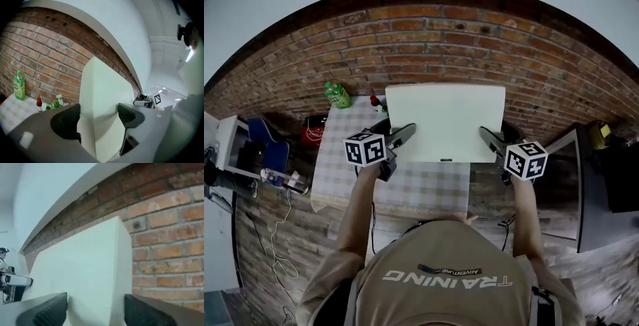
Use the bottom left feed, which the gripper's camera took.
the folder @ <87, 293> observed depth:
8.7 cm.
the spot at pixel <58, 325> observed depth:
5.9 cm.
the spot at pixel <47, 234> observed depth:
84.5 cm.
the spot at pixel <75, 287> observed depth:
9.7 cm.
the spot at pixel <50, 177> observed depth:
44.1 cm.
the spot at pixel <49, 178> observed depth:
44.6 cm.
